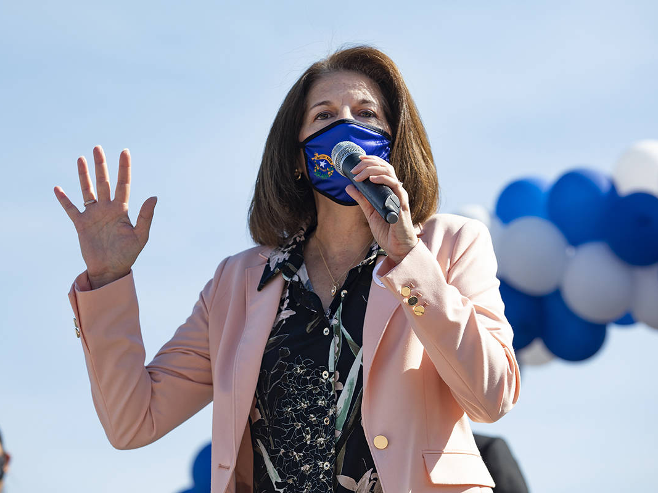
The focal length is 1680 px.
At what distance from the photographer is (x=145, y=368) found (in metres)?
5.08

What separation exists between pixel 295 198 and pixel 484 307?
1.44 metres

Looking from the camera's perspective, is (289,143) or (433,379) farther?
(289,143)

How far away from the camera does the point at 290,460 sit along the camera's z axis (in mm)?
4684

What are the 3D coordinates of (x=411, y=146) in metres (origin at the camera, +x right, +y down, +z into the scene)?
(0.26, -0.32, 5.39)

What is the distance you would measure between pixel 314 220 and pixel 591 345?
18.3ft

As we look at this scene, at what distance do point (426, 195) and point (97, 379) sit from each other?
123 cm

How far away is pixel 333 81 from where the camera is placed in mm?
5668

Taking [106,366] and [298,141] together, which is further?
[298,141]

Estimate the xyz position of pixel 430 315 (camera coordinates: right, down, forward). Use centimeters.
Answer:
(24, 17, 405)

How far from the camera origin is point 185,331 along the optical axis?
5396 mm

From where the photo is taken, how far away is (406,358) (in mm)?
4496

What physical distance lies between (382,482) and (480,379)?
38 cm

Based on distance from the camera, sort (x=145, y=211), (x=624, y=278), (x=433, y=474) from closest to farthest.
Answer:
(x=433, y=474), (x=145, y=211), (x=624, y=278)

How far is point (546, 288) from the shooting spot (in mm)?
11254

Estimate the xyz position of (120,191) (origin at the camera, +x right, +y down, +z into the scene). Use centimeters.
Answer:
(-62, -16, 503)

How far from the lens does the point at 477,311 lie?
454 centimetres

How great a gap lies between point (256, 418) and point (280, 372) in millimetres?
164

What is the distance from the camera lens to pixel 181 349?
5.34 meters

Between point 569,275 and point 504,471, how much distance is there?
11.2 feet

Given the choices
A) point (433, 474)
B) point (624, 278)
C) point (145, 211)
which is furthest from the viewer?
point (624, 278)

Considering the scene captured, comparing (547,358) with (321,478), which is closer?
(321,478)

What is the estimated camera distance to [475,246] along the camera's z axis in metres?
4.87
